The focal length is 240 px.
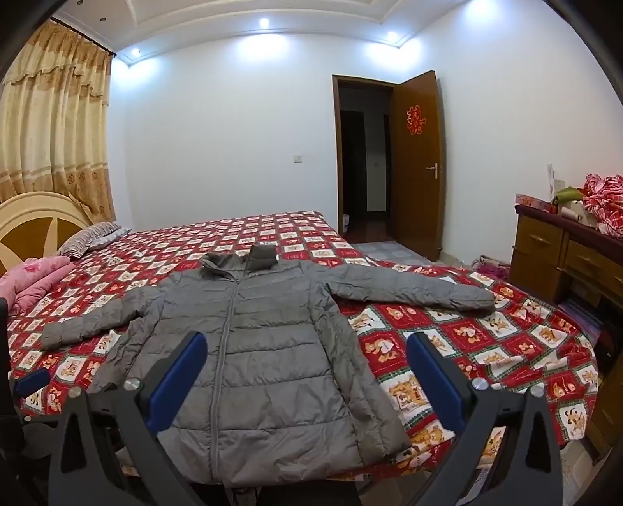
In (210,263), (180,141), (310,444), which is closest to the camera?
(310,444)

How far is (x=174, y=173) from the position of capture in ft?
6.252

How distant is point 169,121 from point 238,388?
8.103 feet

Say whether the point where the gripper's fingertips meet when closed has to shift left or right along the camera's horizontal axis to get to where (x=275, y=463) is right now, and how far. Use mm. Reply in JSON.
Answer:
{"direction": "left", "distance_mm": 29}

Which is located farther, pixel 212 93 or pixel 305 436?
pixel 212 93

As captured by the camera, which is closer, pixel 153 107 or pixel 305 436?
pixel 305 436

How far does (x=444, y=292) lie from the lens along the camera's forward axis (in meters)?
0.369

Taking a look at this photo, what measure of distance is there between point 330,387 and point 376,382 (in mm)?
51

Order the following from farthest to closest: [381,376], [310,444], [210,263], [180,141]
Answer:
1. [180,141]
2. [210,263]
3. [381,376]
4. [310,444]

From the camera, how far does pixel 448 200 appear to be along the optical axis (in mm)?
1739

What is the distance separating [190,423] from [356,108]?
9.444ft

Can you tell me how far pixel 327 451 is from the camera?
16.5cm

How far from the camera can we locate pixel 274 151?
79.53 inches

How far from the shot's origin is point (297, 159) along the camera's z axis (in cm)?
208.9

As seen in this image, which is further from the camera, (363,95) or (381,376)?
(363,95)

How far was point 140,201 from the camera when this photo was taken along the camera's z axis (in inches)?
76.03

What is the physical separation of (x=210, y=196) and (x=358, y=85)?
188.9 centimetres

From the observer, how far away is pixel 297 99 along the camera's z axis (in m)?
1.836

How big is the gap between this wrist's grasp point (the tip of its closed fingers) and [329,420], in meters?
0.127

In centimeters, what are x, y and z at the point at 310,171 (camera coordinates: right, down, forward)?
(2.5, -93.8, 215.7)

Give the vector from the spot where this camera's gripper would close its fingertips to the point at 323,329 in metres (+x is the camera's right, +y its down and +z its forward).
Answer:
(0.019, 0.040, 0.171)

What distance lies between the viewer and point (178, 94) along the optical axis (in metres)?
1.584

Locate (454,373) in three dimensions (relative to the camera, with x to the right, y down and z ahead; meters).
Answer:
(0.060, 0.042, 0.078)

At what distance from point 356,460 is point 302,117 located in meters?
2.381

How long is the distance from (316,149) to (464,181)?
136.0 centimetres

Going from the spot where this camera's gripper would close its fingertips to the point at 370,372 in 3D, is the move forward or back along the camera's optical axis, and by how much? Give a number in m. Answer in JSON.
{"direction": "forward", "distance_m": 0.086}

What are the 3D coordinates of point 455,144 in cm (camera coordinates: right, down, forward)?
(118.5, -101.6, 146.7)
